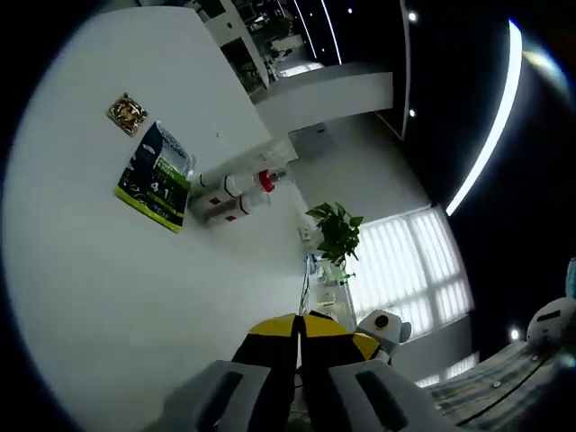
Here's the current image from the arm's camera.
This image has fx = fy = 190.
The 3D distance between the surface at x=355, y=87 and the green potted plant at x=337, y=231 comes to 228.7 cm.
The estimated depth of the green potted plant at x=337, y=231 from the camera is 103.3 cm.
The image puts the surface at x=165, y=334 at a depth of 15.5 cm.
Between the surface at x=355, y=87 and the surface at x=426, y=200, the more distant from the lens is the surface at x=426, y=200.
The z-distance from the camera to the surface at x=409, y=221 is 238.6 cm.
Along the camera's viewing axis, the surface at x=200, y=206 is 26.9 cm out.
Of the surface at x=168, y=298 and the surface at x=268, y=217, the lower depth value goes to the surface at x=168, y=298.
